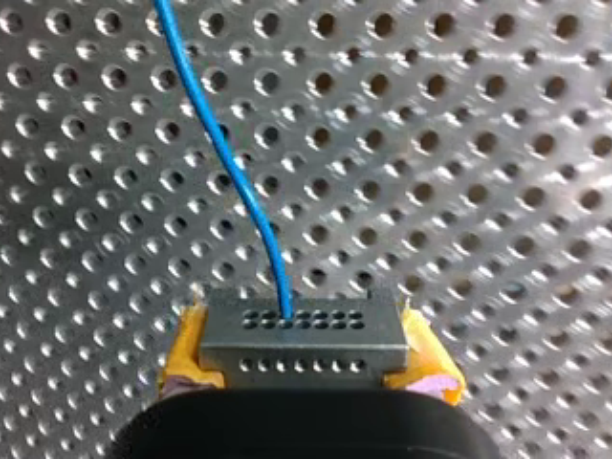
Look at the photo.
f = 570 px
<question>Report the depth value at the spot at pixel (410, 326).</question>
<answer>approximately 12.5 cm</answer>
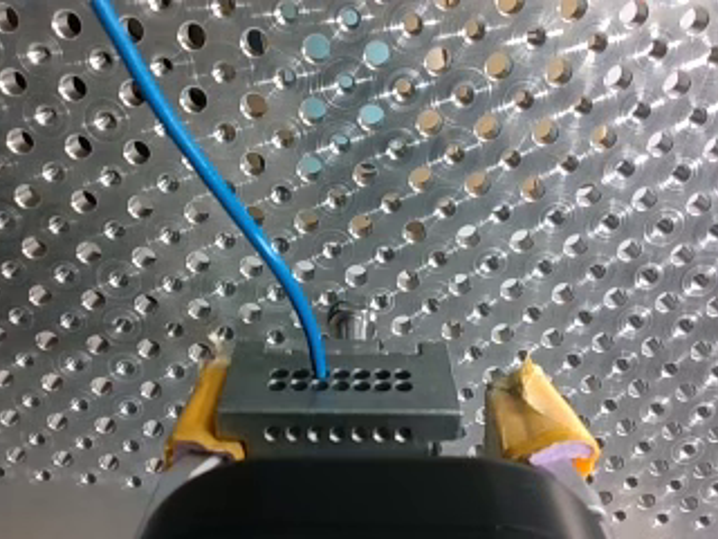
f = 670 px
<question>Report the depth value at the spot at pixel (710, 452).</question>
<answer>approximately 29.5 cm</answer>
